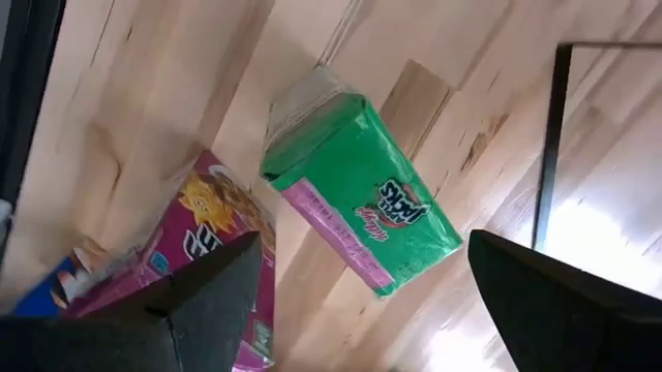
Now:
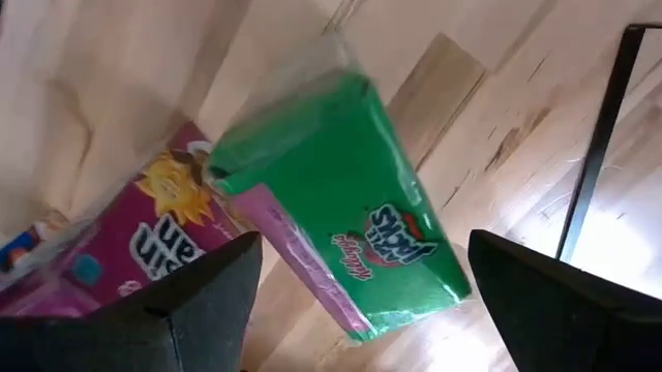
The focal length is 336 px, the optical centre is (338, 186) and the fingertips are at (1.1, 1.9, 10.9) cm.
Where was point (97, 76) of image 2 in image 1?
[128, 116]
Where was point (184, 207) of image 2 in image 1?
[215, 218]
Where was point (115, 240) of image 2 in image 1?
[173, 242]
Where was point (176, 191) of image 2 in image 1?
[207, 206]
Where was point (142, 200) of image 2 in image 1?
[185, 212]
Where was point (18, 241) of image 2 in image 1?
[63, 264]
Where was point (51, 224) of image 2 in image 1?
[86, 250]
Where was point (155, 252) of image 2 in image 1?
[200, 252]
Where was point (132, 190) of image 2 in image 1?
[177, 205]
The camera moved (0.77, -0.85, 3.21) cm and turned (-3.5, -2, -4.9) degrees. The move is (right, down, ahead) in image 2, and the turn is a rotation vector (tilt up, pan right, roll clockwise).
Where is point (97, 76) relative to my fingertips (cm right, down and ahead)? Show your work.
Match in image 1: (128, 116)
Lens distortion: small
With the camera's turn undone = (128, 116) rotated by (3.5, 2, 4.9) degrees = (148, 79)
Shift in x = 148 - 97 = 51 px
Pixels from centre = 148 - 338 = -190 px
Depth = (focal length * move right - pixels from centre * move ahead) / shift = (336 * 0.77 - (-190) * 3.21) / 51 = (258.72 - (-609.9)) / 51 = 868.62 / 51 = 17.0 cm
Right of the camera = (x - centre x) * depth / focal length = (97 - 338) * 17.0 / 336 = -12.2 cm
Down from the camera = (y - centre y) * depth / focal length = (76 - 186) * 17.0 / 336 = -5.6 cm
Offset = (right, down, depth) - fingertips = (-12.2, -5.6, 17.0) - (1.1, 1.9, 10.9) = (-13.3, -7.5, 6.1) cm
Between the fingers? no
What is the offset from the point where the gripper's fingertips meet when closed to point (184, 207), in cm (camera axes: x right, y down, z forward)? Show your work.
Match in image 1: (215, 218)
Lens distortion: small
With the camera's turn undone = (215, 218) rotated by (3.5, 2, 4.9) degrees = (227, 187)
Shift in x = 227 - 184 = 43 px
Pixels from centre = 227 - 338 = -111 px
Depth = (focal length * move right - pixels from centre * move ahead) / shift = (336 * 0.77 - (-111) * 3.21) / 43 = (258.72 - (-356.31)) / 43 = 615.03 / 43 = 14.3 cm
Right of the camera = (x - centre x) * depth / focal length = (184 - 338) * 14.3 / 336 = -6.6 cm
Down from the camera = (y - centre y) * depth / focal length = (207 - 186) * 14.3 / 336 = 0.9 cm
Offset = (right, down, depth) - fingertips = (-6.6, 0.9, 14.3) - (1.1, 1.9, 10.9) = (-7.7, -1.0, 3.4) cm
Between the fingers? no
